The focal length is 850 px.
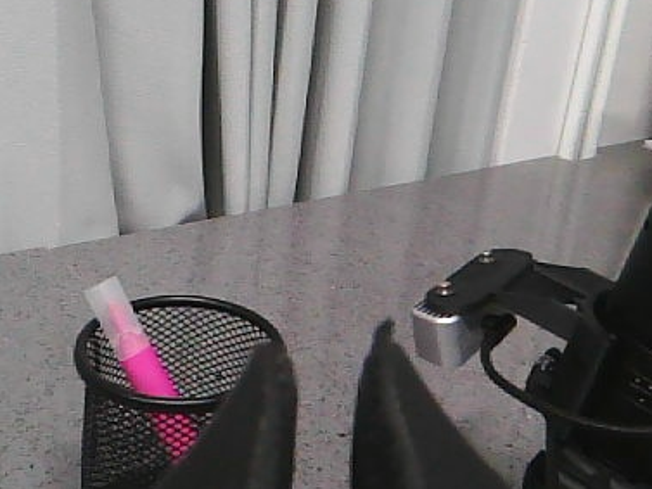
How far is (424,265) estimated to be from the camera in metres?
0.722

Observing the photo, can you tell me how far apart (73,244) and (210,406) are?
1.243 feet

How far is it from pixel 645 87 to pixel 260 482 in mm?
1202

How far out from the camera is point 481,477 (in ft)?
0.271

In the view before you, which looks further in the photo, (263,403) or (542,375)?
(542,375)

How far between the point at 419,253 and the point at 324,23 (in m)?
0.242

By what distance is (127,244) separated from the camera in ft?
2.261

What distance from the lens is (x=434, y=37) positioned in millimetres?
872

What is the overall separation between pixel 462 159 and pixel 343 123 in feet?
0.665

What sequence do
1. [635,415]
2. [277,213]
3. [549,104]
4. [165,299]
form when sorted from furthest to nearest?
[549,104], [277,213], [165,299], [635,415]

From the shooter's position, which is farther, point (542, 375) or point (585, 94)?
point (585, 94)

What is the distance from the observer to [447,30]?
2.904 feet

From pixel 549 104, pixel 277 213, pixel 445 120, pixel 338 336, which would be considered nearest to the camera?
pixel 338 336

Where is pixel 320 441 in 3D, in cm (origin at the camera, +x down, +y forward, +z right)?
(10.9, 48.9, -0.3)

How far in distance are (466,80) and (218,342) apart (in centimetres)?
62.1

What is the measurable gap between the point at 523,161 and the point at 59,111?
0.609m

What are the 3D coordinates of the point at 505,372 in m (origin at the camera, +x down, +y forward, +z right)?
(0.084, 0.580, 0.120)

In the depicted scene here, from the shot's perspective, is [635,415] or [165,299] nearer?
[635,415]

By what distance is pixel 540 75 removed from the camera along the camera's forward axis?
101.0 centimetres

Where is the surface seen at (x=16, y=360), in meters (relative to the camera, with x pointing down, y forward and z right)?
(0.068, 0.524, -0.185)

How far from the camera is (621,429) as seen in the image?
328 millimetres

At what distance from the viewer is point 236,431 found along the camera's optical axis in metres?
0.089

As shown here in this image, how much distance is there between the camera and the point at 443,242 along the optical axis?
0.774 m
